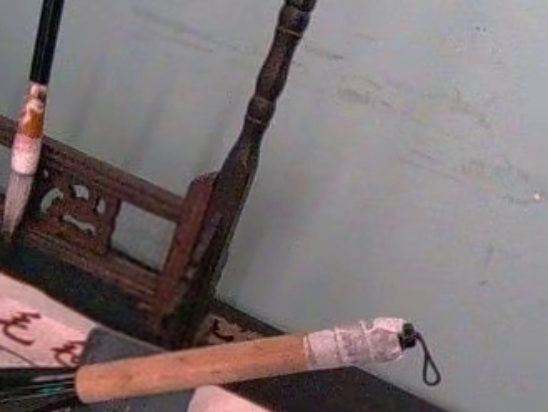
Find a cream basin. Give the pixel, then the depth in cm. This image doesn't seem to have a cream basin in it.
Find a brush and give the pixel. (x=200, y=366)
